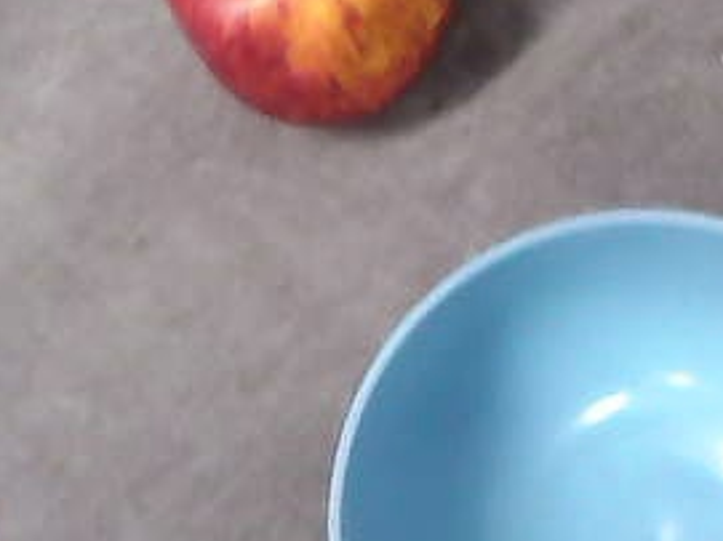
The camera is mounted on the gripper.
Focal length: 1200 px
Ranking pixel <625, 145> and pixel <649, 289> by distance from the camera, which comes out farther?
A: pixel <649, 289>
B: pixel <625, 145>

B

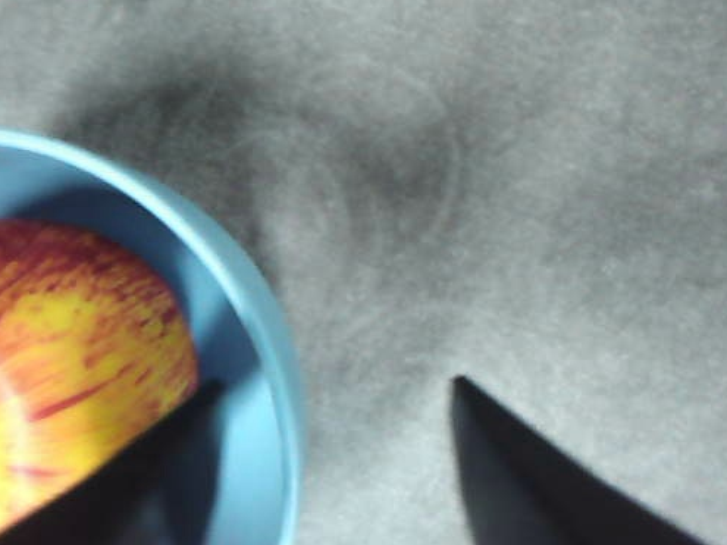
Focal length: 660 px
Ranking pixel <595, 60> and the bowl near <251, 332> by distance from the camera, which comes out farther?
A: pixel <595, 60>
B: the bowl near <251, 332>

A

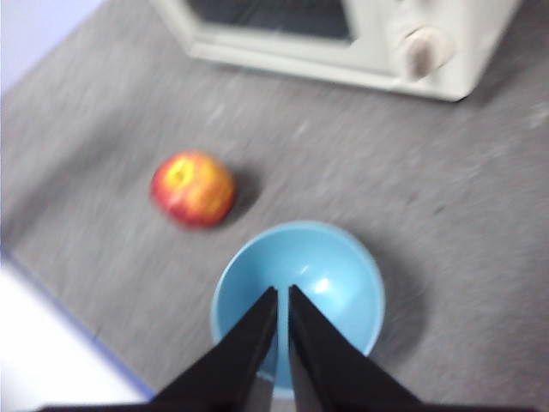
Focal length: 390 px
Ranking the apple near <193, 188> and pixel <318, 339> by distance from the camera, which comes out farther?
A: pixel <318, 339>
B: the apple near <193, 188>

B

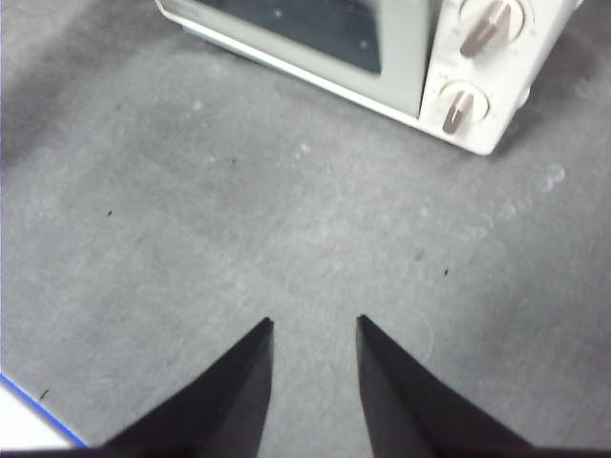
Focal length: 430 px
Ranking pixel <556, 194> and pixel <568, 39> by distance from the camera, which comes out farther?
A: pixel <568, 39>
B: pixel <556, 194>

A

